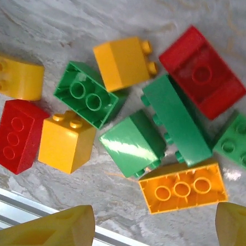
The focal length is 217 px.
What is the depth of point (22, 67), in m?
0.180
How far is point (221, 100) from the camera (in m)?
0.146
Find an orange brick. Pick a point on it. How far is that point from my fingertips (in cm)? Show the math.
Where the fingertips would meet: pixel (155, 214), depth ≈ 9.3 cm
Orange brick: pixel (181, 188), depth ≈ 17.3 cm
Forward = object depth - fingertip depth = 17.3 - 9.3 = 8.0 cm
Right of the fingertips ≈ 2.2 cm
Down from the fingertips ≈ 0.9 cm
Total distance = √(forward² + right² + down²) = √(8.0² + 2.2² + 0.9²) = 8.3 cm
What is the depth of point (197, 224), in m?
0.197
